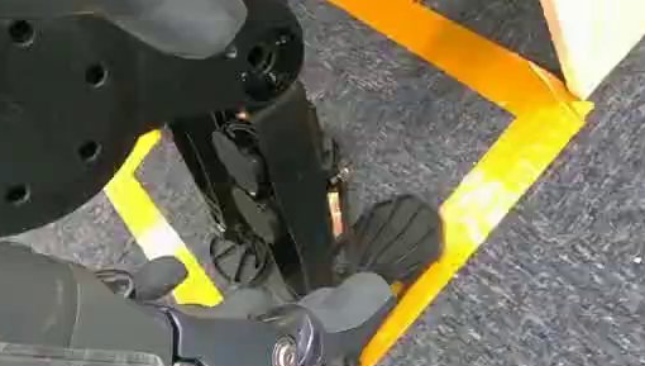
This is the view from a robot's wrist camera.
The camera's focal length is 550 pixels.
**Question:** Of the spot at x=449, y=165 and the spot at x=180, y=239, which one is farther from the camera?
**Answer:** the spot at x=180, y=239

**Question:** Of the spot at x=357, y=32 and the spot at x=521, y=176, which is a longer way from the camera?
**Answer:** the spot at x=357, y=32

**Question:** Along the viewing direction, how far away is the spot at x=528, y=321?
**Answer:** 460 millimeters

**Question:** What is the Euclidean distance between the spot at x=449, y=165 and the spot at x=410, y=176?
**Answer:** 38 millimeters

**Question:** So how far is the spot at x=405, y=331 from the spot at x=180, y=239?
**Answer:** 285 millimeters

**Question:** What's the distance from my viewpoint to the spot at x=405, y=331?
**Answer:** 495 millimeters

